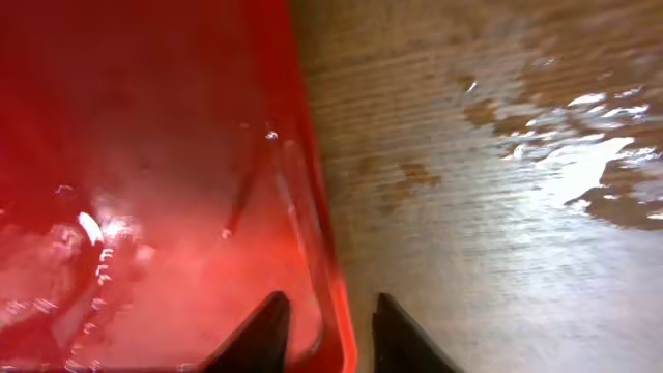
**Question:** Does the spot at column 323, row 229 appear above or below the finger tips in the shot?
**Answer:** Above

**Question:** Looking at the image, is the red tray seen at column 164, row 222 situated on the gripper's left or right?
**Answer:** Left

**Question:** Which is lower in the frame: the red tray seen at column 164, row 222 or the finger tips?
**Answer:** The finger tips

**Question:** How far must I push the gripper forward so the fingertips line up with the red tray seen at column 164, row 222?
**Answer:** 3.9cm

